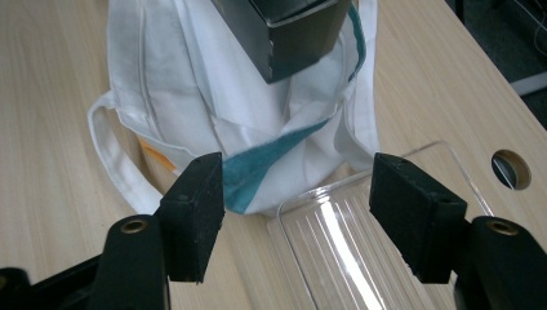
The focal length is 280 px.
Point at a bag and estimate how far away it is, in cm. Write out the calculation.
Pixel: (190, 96)
Edge pixels: (92, 107), (373, 107)
Span in pixels = 373 - 92 = 281 px
True span ≈ 27.0 cm
Distance from the camera = focal length · true span / span in pixels = 280 · 27.0 / 281 = 26.9 cm
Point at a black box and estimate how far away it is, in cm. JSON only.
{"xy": [285, 30], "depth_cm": 12.6}
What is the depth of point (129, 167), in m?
0.23
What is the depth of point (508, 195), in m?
0.31
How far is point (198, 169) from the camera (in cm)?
8.6
